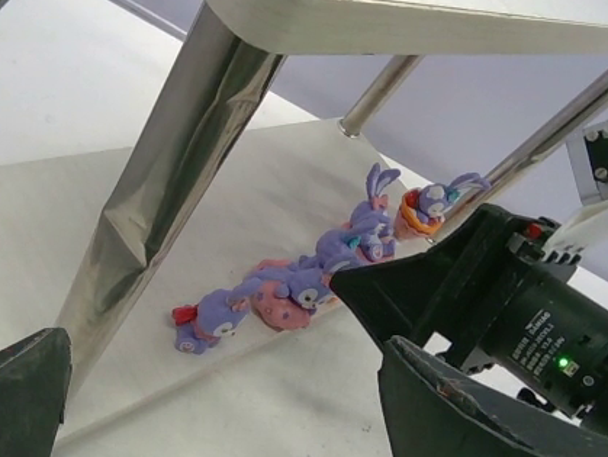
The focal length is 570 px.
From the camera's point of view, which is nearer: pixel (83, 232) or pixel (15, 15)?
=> Pixel (83, 232), I think.
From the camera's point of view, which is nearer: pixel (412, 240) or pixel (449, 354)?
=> Pixel (449, 354), I think.
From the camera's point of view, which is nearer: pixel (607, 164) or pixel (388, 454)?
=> Pixel (607, 164), I think.
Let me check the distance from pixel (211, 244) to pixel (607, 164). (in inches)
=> Best guess: 10.9 in.
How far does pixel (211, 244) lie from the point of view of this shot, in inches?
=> I'd say 18.0 in.
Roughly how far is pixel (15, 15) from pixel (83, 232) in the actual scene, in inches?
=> approx 13.4 in
